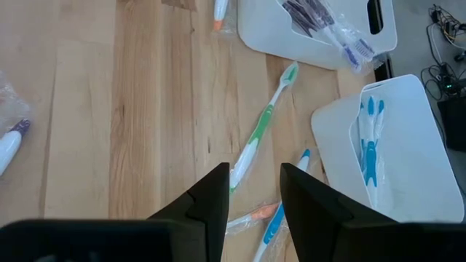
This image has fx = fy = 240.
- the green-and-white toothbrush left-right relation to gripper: right
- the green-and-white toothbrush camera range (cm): 31.5
